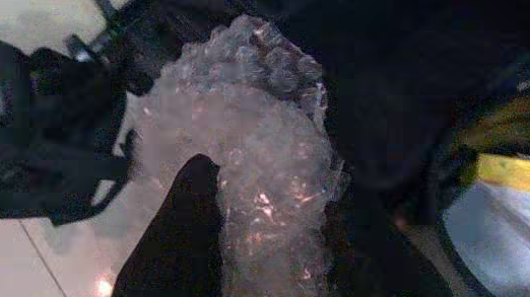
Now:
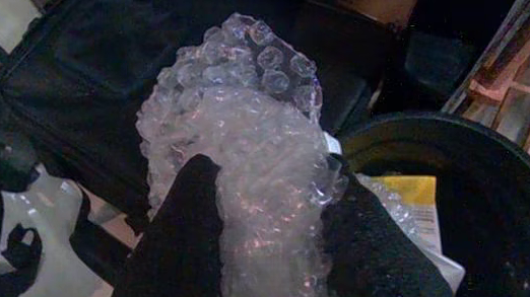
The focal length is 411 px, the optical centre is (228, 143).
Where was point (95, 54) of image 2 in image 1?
out of view
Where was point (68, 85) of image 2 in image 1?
[220, 1]
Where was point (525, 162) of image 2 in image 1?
out of view
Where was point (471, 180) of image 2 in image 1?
out of view
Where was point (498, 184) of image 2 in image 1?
out of view
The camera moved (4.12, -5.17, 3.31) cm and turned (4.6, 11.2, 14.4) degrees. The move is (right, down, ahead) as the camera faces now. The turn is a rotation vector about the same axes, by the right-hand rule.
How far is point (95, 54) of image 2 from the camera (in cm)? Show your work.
Same point in image 1: out of view, so can't triangulate
Estimated depth ≈ 51.5 cm
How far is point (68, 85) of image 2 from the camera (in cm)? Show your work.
Same point in image 1: (220, 1)
Lens distortion: small
Without the rotation = (220, 1) rotated by (-4.6, -11.2, -14.4) degrees = (109, 50)
Parallax in x = 109 - 68 = 41 px
Pixels from centre = 109 - 228 = -119 px
Depth = (focal length * move right - pixels from centre * move ahead) / parallax = (411 * 4.12 - (-119) * 3.31) / 41 = (1693.32 - (-393.89)) / 41 = 2087.21 / 41 = 50.9 cm
